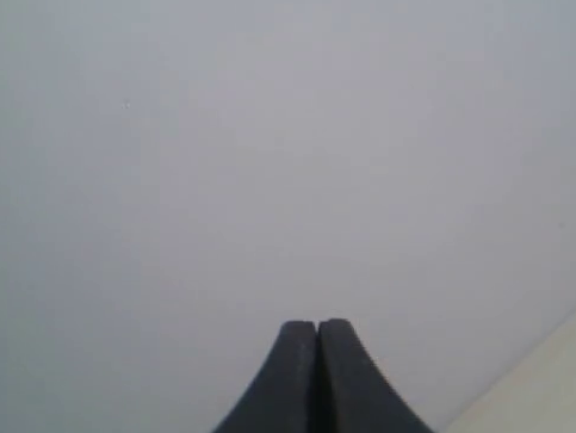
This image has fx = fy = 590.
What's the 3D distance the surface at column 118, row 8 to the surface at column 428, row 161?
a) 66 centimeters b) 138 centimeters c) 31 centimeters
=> c) 31 centimeters
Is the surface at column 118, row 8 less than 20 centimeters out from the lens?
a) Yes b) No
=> b) No
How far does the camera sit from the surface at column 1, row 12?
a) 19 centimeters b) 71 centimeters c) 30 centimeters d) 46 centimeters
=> d) 46 centimeters
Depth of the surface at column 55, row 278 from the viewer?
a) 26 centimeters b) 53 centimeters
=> b) 53 centimeters
